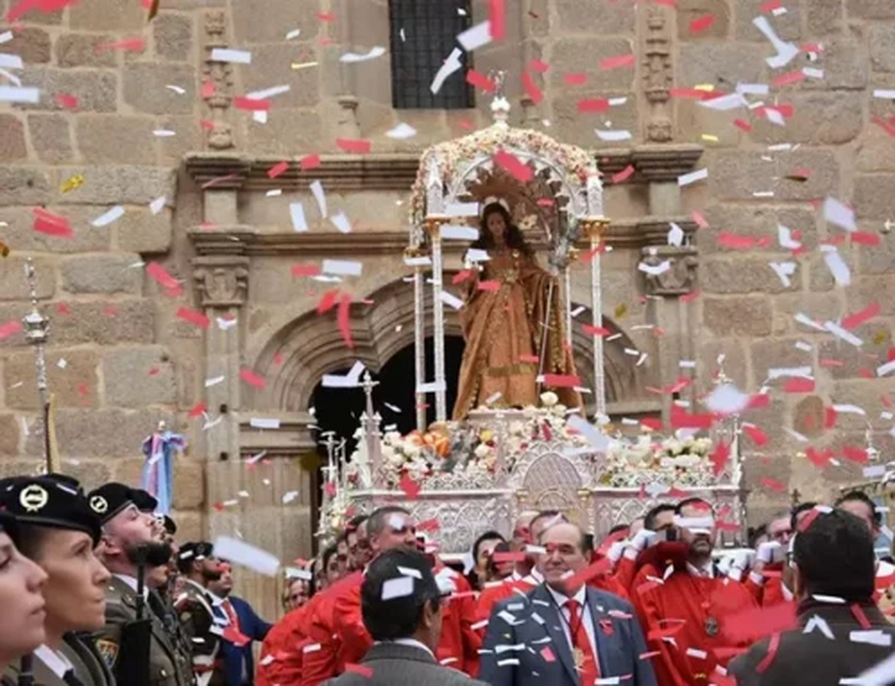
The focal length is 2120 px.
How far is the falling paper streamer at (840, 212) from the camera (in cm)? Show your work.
Opposite edges: (822, 207), (856, 223)
Actual size ≈ 29.3 cm
Apparent size = √((856 − 822)² + (223 − 207)²) = 38 px
Distance = focal length × actual size ÷ apparent size = 2120 × 29.3 ÷ 38 = 1634.6 cm
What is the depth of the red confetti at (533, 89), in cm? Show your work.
Opposite edges: (522, 74), (540, 101)
Actual size ≈ 25.7 cm
Apparent size = √((540 − 522)² + (101 − 74)²) = 32 px
Distance = focal length × actual size ÷ apparent size = 2120 × 25.7 ÷ 32 = 1702.6 cm
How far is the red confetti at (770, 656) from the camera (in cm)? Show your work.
Opposite edges: (780, 633), (760, 673)
Actual size ≈ 10.2 cm
Apparent size = √((780 − 760)² + (673 − 633)²) = 45 px
Distance = focal length × actual size ÷ apparent size = 2120 × 10.2 ÷ 45 = 480.5 cm
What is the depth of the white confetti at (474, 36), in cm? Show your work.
Opposite edges: (457, 41), (491, 25)
Actual size ≈ 29.9 cm
Apparent size = √((491 − 457)² + (41 − 25)²) = 38 px
Distance = focal length × actual size ÷ apparent size = 2120 × 29.9 ÷ 38 = 1668.1 cm
